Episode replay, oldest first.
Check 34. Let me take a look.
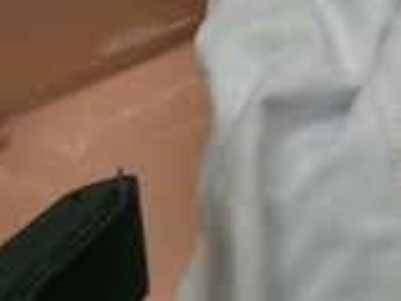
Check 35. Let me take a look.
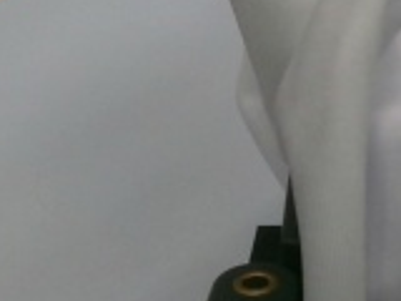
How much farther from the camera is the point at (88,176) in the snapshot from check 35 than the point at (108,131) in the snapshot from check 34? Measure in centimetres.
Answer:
4.1 centimetres.
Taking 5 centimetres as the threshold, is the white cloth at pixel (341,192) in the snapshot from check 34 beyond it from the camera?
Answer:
Yes.
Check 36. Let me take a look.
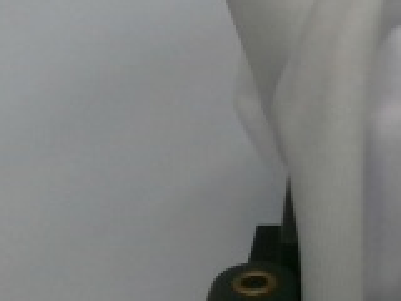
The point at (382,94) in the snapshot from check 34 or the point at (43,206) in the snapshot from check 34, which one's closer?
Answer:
The point at (382,94) in the snapshot from check 34.
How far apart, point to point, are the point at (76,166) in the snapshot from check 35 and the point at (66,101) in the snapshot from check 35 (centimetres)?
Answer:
About 3.9 centimetres.
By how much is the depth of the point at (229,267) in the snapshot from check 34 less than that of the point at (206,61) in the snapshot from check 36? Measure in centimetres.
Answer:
13.5 centimetres.
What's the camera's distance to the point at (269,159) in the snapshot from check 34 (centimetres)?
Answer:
About 11.0 centimetres.
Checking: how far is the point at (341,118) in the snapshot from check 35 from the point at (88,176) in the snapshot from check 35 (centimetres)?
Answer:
About 19.5 centimetres.
